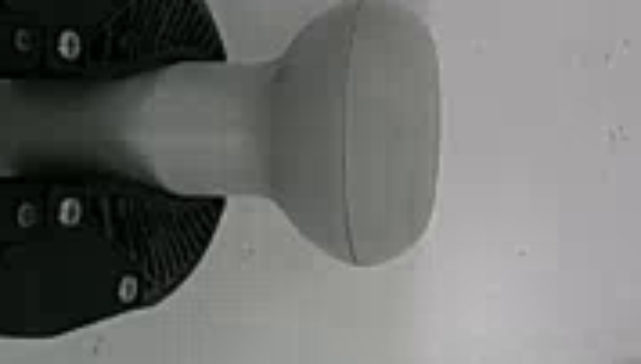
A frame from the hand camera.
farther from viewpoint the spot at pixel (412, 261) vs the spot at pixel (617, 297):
the spot at pixel (617, 297)
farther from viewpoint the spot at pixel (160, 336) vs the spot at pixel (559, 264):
the spot at pixel (559, 264)
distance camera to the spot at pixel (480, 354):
0.292 meters
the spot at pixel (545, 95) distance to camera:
0.295 meters
